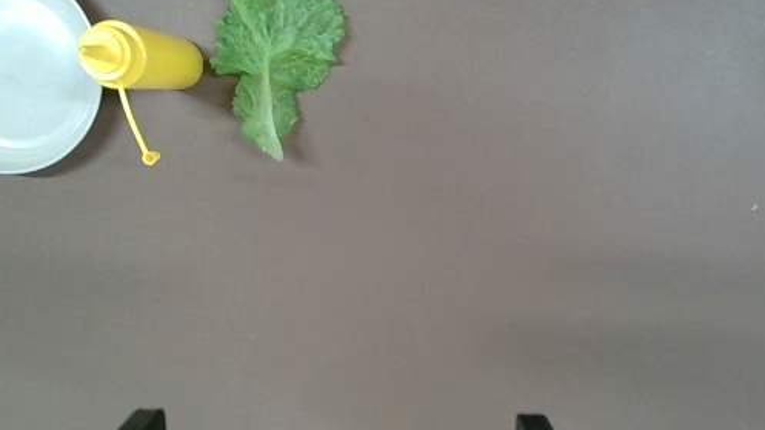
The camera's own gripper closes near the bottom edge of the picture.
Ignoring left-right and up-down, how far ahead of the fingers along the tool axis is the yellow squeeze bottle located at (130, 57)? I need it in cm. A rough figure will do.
28 centimeters
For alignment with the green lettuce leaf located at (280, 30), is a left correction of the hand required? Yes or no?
yes
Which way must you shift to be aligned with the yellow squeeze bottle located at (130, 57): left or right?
left
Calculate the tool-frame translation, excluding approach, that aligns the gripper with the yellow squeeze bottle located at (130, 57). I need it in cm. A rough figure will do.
17 centimeters to the left, 14 centimeters up
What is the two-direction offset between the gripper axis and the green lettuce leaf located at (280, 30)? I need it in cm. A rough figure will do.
8 centimeters to the left, 18 centimeters up
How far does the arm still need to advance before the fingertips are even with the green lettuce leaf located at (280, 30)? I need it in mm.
398 millimeters
